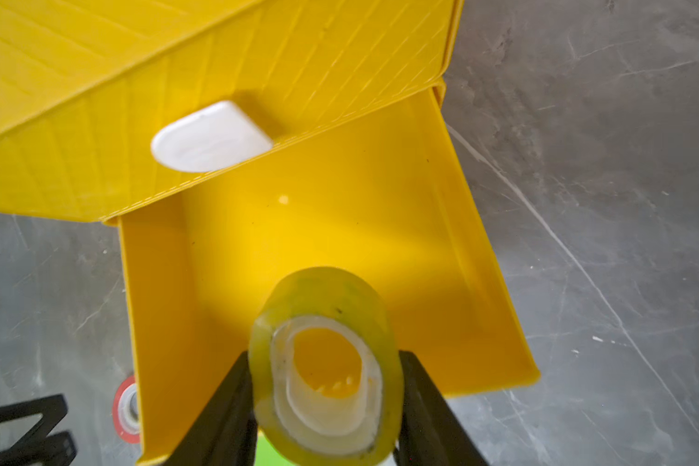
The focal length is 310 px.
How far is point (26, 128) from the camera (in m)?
0.089
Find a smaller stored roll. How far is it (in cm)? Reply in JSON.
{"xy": [326, 428], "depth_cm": 8.6}
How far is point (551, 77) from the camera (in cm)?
27.0
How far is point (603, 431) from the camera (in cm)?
21.6
